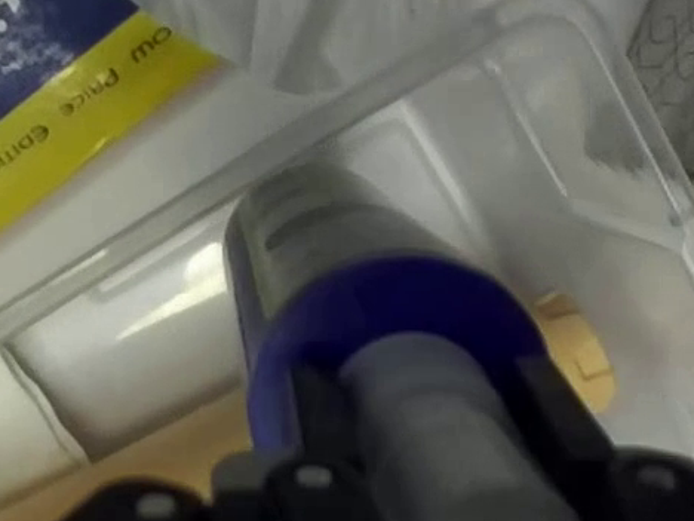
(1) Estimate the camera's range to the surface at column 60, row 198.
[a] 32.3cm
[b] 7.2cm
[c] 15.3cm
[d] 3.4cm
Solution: a
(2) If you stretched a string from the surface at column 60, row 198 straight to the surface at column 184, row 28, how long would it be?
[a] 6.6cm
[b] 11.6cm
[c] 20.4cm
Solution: a
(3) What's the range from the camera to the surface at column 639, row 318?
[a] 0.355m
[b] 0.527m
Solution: a
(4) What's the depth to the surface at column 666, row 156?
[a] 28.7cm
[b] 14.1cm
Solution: a
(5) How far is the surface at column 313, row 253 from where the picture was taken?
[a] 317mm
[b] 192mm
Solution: b
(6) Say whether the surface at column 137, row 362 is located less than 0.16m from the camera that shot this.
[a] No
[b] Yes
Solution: a
